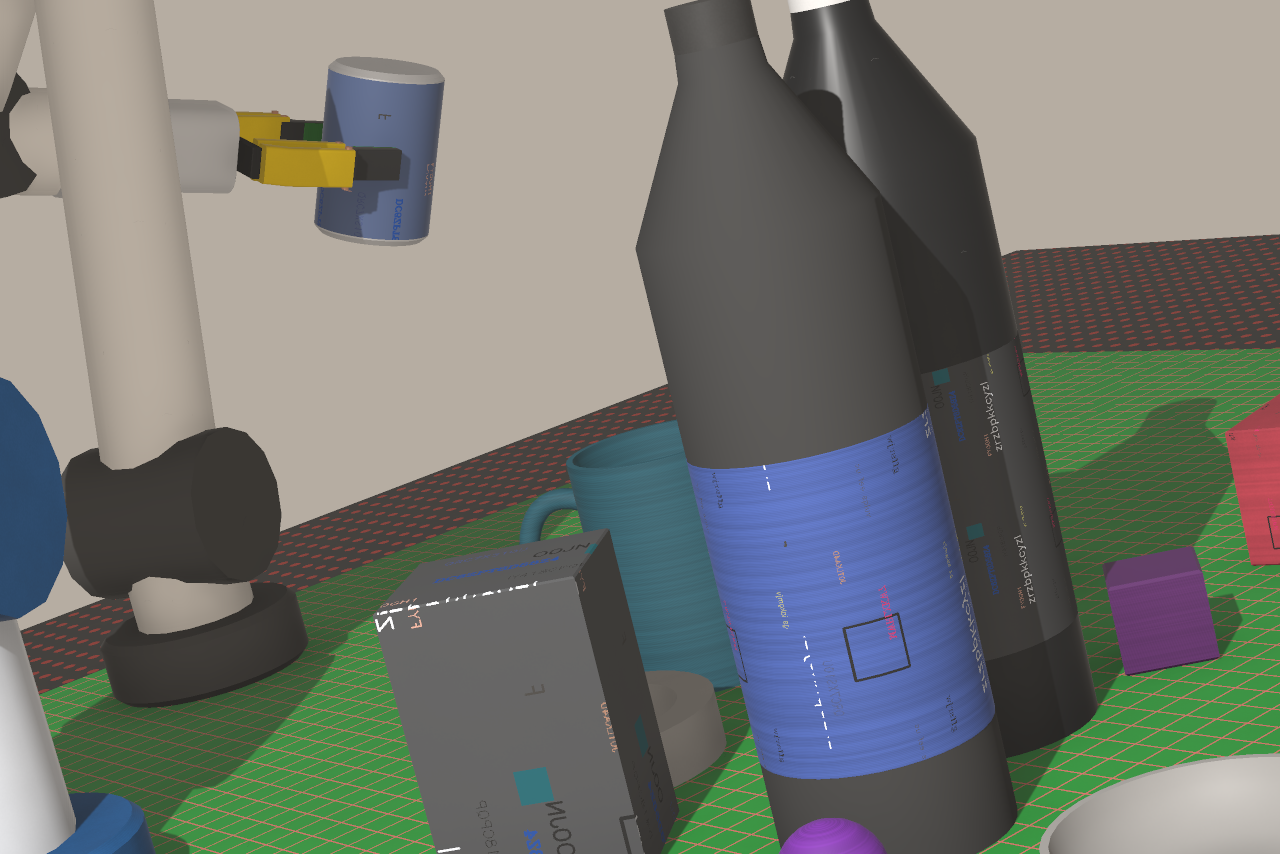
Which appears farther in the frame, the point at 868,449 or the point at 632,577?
the point at 632,577

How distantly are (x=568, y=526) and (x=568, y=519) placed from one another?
1.9 cm

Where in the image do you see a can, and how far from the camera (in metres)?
(382, 119), 1.627 metres

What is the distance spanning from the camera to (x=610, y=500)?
3.837ft

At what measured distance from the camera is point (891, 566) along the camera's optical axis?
0.894 meters

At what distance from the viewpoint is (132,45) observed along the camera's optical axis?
1.397 meters

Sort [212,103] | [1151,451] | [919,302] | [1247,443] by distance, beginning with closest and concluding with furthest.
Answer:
[919,302]
[1247,443]
[1151,451]
[212,103]

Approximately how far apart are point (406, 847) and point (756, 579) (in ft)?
0.816

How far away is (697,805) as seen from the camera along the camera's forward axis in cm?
103.7

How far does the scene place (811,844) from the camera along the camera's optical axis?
862 mm

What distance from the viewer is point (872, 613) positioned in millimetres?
894

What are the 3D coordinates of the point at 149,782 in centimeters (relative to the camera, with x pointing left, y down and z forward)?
(23.7, 17.2, 125.6)

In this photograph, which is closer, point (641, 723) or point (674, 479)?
point (641, 723)

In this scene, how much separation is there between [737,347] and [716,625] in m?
0.317

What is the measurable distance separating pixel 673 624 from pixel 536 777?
8.53 inches

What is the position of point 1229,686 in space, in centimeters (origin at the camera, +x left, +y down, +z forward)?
(-23.2, 10.2, 102.4)

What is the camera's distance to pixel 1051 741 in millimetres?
1009

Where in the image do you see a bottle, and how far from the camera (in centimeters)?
(815, 459), 88.3 centimeters

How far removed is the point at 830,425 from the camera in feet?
2.893
